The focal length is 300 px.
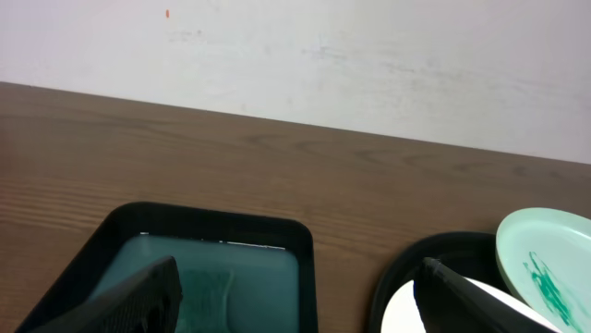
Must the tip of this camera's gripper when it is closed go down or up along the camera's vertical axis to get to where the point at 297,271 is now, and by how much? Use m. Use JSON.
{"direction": "down", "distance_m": 0.068}

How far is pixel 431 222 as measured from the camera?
16.02 inches

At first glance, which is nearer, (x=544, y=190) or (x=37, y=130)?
(x=37, y=130)

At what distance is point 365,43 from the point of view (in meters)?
0.533

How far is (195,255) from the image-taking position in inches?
11.47

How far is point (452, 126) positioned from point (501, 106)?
0.327ft

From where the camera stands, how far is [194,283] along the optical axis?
0.265 m

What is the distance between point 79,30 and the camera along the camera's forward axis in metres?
0.506

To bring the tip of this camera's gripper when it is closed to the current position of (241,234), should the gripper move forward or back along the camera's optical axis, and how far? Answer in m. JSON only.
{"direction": "forward", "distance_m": 0.209}

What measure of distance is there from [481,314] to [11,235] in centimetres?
37.9

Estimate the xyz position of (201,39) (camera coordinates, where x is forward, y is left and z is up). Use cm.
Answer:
(51.8, 16.7, 22.2)

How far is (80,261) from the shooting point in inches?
9.76

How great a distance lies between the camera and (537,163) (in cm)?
64.8

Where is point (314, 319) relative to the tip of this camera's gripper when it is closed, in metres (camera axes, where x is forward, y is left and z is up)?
(0.154, -0.015, -0.093)

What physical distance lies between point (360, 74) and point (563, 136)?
477 millimetres

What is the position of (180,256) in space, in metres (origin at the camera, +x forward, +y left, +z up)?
(0.288, 0.113, -0.086)

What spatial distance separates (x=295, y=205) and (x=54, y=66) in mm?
514

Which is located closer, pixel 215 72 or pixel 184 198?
pixel 184 198

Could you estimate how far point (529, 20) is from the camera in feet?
1.707

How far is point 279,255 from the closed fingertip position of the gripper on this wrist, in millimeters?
220

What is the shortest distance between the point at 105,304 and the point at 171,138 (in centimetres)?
45.9

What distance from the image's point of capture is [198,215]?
29.3 centimetres

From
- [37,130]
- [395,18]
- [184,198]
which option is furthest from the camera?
[395,18]

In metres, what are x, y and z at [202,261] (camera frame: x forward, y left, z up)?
(0.287, 0.091, -0.090)

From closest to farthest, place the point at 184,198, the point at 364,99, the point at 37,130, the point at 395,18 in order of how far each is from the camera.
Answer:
the point at 184,198
the point at 37,130
the point at 395,18
the point at 364,99

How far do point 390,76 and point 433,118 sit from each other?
0.135 meters

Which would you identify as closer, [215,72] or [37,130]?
[37,130]
